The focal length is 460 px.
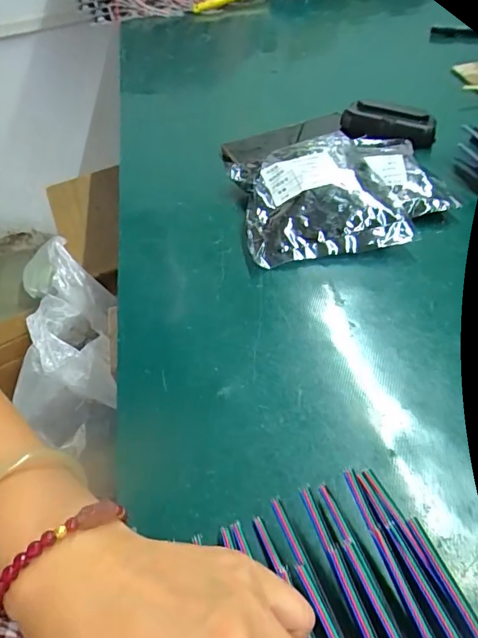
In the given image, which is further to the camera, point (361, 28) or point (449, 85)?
point (449, 85)

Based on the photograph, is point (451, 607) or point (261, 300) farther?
point (261, 300)

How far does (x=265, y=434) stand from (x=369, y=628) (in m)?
0.12

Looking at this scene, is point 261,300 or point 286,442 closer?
point 286,442

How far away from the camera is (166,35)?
95.7cm

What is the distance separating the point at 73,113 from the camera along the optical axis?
1332 mm

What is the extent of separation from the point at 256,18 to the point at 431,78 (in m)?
0.45

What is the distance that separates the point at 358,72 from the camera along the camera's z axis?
1106 mm

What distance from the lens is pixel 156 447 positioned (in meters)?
0.29

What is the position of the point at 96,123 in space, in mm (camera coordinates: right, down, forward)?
(-410, -562, 1328)

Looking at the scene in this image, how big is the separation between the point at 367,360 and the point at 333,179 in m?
0.18

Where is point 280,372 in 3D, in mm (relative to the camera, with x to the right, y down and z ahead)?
(30, 38, 329)

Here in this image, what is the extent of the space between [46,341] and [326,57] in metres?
0.93

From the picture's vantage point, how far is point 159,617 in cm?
16.6

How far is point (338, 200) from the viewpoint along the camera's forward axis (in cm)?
41.6

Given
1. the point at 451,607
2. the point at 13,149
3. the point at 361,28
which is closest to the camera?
the point at 451,607

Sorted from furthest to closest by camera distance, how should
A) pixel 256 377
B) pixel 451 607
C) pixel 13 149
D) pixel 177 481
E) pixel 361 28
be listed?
pixel 13 149 > pixel 361 28 > pixel 256 377 > pixel 177 481 > pixel 451 607

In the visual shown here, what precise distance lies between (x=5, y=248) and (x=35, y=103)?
0.54 meters

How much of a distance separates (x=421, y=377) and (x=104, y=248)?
77.0 cm

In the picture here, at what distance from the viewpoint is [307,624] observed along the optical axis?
0.648ft

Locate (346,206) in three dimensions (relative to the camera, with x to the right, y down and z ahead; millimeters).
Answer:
(96, -101, 413)

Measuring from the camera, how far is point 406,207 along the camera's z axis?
16.55 inches

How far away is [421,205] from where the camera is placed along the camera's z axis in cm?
42.6
